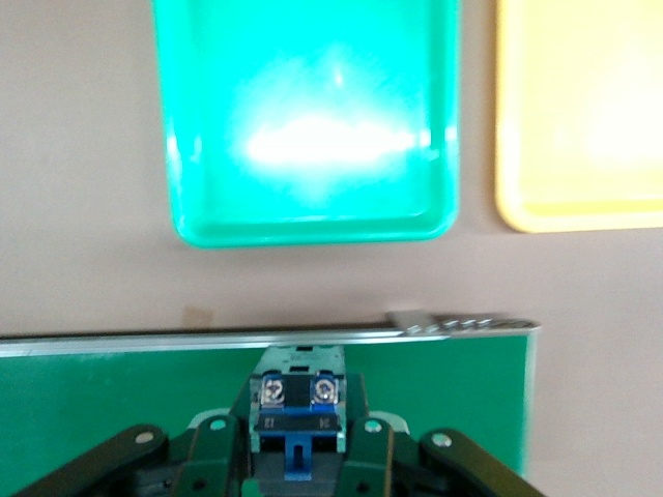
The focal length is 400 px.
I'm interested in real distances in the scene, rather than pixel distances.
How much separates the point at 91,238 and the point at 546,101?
0.444m

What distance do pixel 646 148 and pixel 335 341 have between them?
1.134 ft

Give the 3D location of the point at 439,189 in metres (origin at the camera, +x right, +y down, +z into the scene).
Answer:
(0.096, -0.055, 0.365)

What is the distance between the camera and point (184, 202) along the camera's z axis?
35.5cm

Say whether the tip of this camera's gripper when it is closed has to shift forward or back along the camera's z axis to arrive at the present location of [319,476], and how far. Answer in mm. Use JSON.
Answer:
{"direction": "back", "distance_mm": 43}

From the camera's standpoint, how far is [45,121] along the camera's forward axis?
0.358 meters

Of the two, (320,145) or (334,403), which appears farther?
(320,145)

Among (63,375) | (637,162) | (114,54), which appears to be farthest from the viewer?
(637,162)

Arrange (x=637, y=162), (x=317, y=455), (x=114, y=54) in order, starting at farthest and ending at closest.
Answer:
(x=637, y=162), (x=114, y=54), (x=317, y=455)

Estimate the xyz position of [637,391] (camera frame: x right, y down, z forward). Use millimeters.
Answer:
(319, 149, 417)

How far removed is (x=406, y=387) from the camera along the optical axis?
13.18 inches

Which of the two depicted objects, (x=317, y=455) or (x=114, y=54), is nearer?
(x=317, y=455)

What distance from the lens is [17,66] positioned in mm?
350

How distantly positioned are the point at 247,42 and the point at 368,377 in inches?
12.15

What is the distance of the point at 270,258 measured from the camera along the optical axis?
1.260 feet

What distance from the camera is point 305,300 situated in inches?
15.42

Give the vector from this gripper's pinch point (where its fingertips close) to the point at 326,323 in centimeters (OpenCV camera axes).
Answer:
(0.3, 1.2, 23.2)

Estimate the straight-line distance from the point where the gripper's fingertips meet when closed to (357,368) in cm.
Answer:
17.3

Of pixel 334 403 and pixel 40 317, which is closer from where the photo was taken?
pixel 334 403

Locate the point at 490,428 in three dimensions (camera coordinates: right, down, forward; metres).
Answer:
(0.136, 0.155, 0.346)

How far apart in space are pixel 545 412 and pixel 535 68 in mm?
344

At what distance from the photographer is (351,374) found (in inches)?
6.00

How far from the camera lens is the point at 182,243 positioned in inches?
14.92

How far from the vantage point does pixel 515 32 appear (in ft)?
1.093

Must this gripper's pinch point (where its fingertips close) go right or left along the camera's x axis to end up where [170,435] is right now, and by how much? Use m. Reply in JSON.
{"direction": "left", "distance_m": 0.126}

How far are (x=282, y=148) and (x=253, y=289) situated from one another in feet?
0.447

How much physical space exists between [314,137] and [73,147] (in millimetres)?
220
